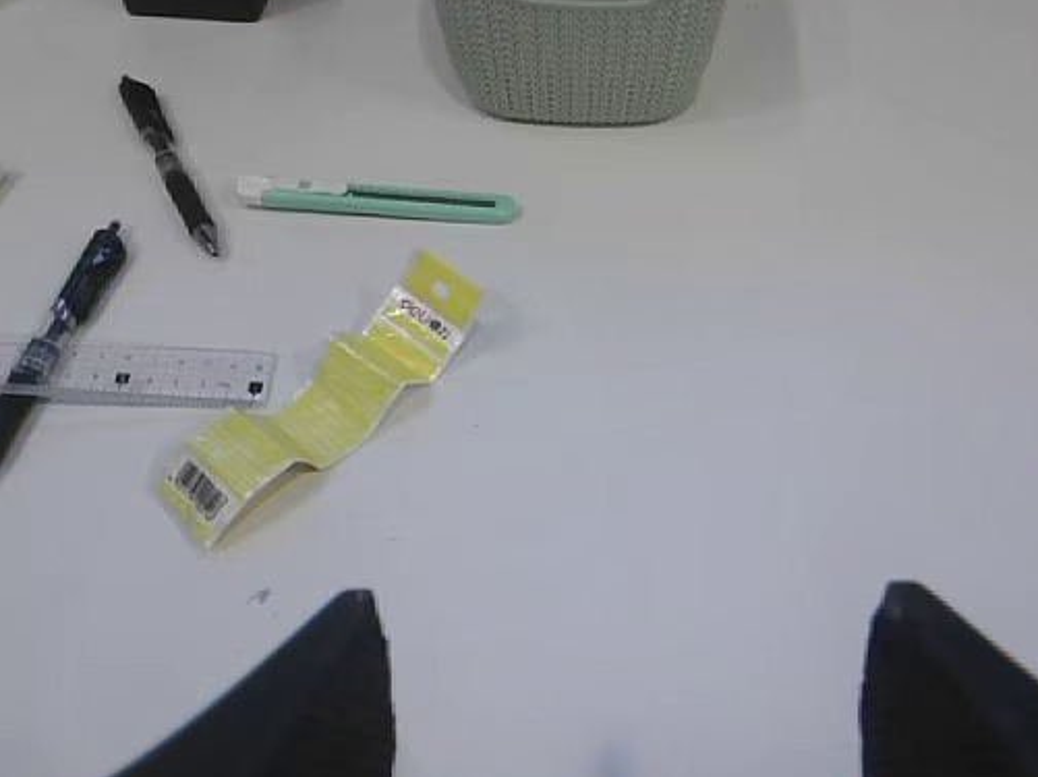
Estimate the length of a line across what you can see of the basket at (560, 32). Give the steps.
Physical size ≈ 13.2 cm
Edge pixels: (444, 34), (715, 34)
Apparent size = 715 - 444 = 271 px
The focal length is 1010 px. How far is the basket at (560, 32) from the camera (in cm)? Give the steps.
Distance from the camera = focal length × physical size / apparent size = 1010 × 13.2 / 271 = 49.2 cm
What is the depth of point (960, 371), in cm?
44.6
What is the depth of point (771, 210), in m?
0.51
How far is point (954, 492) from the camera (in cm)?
40.8
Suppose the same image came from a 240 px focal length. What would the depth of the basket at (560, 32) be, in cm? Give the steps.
Distance from the camera = focal length × physical size / apparent size = 240 × 13.2 / 271 = 11.7 cm
